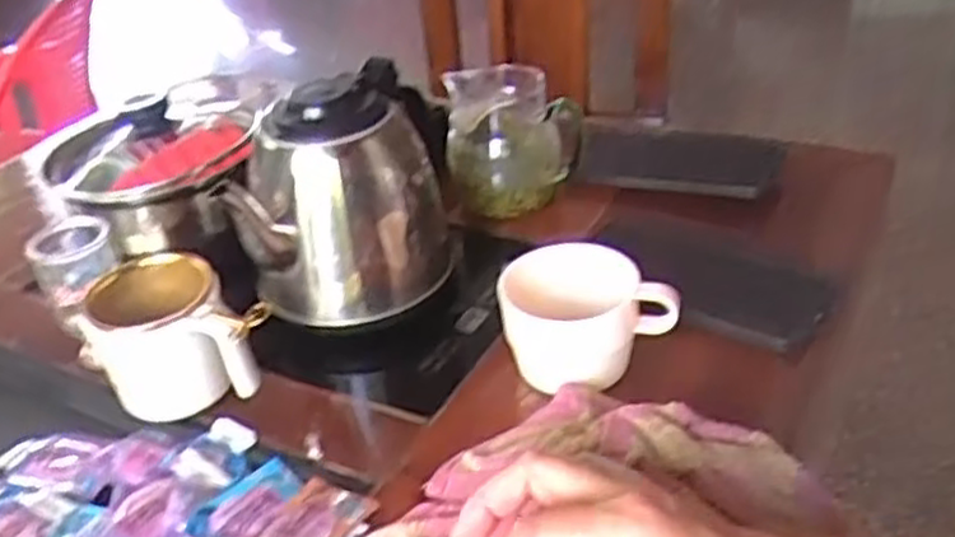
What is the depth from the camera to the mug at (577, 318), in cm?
54.7
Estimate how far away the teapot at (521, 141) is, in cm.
72.8
